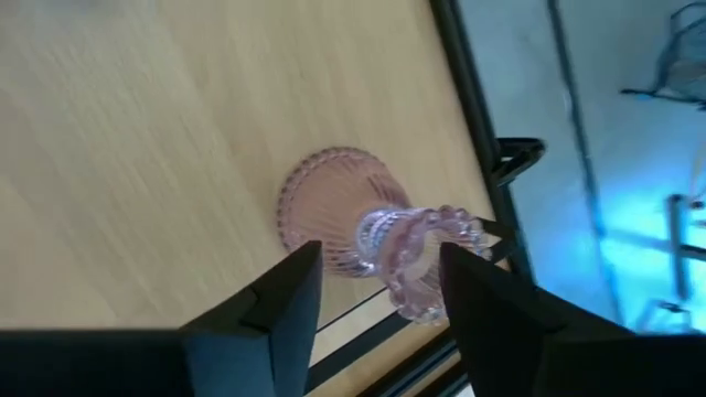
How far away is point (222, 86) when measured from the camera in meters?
0.165

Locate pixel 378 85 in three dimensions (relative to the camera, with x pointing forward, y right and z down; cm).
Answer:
(19.7, 1.5, -6.2)

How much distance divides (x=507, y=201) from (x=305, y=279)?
0.401 meters

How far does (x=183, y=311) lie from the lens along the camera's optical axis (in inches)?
6.75

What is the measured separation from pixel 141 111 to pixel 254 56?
55mm

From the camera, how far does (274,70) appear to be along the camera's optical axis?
0.571ft

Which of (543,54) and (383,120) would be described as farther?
(543,54)

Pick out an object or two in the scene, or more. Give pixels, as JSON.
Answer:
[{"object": "pink glass holder", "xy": [353, 215]}]

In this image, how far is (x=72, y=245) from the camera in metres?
0.149

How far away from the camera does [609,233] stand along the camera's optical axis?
6.395 ft

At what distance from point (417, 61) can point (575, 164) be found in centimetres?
187.1

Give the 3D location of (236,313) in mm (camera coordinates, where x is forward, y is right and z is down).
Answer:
(63, -20, 21)

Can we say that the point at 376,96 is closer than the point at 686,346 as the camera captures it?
No

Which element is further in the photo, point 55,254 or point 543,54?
point 543,54

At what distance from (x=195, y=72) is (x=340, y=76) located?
70mm

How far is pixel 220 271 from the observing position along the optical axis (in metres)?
0.176

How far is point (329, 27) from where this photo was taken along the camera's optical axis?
0.180 meters

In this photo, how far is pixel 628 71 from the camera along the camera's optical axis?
177.9 centimetres
